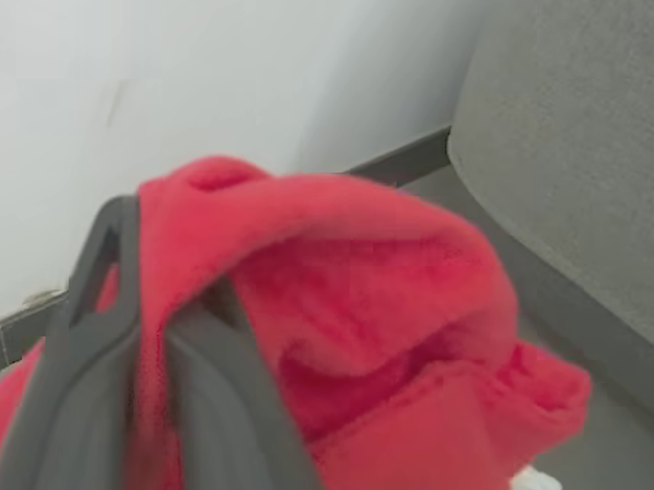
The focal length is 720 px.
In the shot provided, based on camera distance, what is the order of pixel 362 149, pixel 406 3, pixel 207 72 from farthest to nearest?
pixel 362 149 > pixel 406 3 > pixel 207 72

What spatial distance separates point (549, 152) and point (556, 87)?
0.125ft

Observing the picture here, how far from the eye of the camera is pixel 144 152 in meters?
0.417

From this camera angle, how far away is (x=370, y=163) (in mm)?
593

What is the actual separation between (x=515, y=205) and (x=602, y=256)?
2.23 inches

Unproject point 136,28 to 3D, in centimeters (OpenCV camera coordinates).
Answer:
(-9.5, -11.1, 35.1)

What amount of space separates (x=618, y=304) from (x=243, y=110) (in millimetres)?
232

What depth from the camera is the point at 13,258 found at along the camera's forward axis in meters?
0.407

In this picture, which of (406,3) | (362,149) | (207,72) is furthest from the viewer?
(362,149)

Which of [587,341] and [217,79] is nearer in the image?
[217,79]

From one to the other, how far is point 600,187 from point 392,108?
189mm

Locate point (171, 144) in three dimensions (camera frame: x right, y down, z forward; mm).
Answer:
(-92, -60, 428)

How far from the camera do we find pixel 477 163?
0.473 meters

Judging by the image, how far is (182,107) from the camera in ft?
1.352

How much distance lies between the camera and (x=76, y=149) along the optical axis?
0.381m

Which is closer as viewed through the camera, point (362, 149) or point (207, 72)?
point (207, 72)

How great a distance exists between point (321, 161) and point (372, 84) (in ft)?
0.229

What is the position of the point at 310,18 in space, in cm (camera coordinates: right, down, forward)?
(-0.7, -13.7, 42.9)

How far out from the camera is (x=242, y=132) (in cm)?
46.3

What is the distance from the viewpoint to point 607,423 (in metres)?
0.506

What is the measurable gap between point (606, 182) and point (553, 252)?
6.3cm

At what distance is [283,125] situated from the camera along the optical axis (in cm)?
48.3
